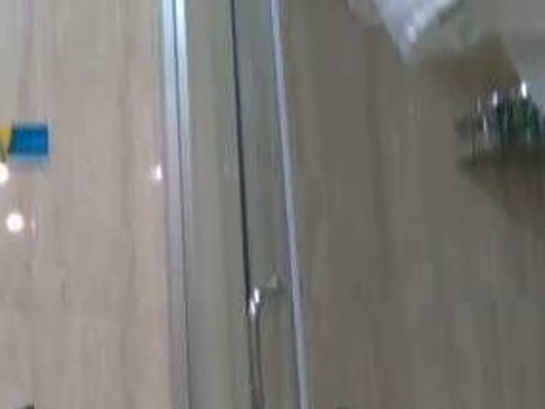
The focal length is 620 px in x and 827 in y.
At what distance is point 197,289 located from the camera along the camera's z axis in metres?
1.155

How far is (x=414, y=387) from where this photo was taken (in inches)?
50.70

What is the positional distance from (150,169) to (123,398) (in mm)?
330

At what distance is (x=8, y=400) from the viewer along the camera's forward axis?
102.0 centimetres

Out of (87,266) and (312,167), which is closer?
(87,266)

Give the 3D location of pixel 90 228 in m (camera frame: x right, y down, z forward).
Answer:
(-0.338, 0.032, 1.129)

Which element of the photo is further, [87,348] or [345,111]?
[345,111]

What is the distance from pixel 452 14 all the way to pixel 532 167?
1.003m

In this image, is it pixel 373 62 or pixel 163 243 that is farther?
pixel 373 62

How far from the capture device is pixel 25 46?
1146mm

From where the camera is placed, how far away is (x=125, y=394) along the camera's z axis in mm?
1098

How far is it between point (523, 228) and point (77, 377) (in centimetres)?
95.5

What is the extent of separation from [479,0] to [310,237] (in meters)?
0.745

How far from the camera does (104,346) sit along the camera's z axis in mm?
1100

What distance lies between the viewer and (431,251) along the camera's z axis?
135.3cm

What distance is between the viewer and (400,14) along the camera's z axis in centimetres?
55.9

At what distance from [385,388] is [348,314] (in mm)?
127

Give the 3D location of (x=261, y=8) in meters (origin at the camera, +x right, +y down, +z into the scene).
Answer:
(-0.017, -0.191, 0.819)

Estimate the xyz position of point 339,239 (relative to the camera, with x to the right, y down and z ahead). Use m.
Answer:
(0.130, 0.052, 1.296)

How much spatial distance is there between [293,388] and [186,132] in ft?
1.837

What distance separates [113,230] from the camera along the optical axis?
3.749ft
